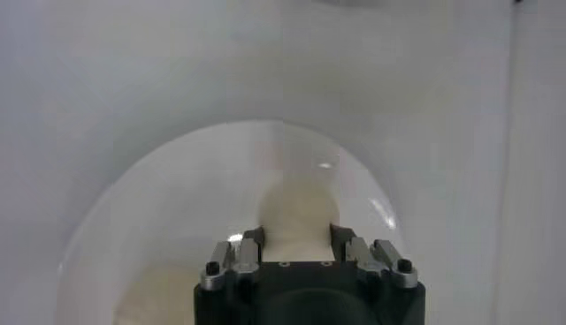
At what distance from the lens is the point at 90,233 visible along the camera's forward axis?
0.21m

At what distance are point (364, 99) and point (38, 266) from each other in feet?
1.07

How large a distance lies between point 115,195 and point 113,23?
14.2 cm

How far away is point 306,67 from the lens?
0.29 meters

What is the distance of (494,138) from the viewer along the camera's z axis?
14.69 inches

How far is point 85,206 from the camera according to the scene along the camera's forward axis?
0.759 ft

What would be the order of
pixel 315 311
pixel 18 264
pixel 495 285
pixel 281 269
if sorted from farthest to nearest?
pixel 495 285
pixel 18 264
pixel 281 269
pixel 315 311

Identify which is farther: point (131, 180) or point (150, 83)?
point (150, 83)

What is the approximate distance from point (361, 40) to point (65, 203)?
31.5 cm

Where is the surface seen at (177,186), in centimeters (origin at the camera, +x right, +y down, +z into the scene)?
(-8.9, 1.6, 24.1)

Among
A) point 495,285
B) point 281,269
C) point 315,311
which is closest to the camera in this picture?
point 315,311

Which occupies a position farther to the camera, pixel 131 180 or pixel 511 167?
pixel 511 167

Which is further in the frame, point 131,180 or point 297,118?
point 297,118

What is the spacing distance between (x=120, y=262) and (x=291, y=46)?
0.24 m

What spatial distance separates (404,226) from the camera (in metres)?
0.33

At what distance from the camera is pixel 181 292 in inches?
9.81

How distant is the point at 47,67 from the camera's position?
223 millimetres

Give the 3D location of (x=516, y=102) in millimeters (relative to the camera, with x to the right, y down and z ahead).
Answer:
(307, -86, 383)

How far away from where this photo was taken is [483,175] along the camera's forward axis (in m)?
0.37

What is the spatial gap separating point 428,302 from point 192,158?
1.033 ft

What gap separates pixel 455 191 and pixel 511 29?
0.23m

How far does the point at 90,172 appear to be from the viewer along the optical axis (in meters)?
0.23

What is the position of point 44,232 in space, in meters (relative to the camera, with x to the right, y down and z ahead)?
(-0.186, 0.050, 0.223)
